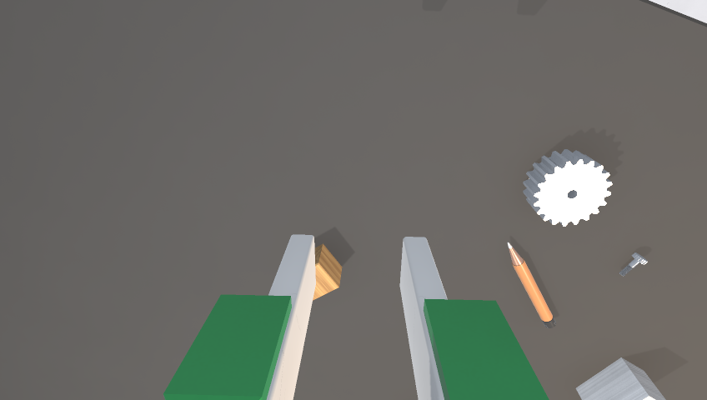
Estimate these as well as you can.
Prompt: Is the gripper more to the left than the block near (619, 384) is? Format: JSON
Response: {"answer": true}

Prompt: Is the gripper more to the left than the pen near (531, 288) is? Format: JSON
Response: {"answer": true}

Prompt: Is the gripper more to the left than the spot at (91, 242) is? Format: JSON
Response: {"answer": false}

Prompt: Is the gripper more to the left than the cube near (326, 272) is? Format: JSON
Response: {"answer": false}

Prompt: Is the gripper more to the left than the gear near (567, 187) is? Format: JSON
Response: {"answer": true}

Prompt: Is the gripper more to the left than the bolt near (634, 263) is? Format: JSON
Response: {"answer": true}

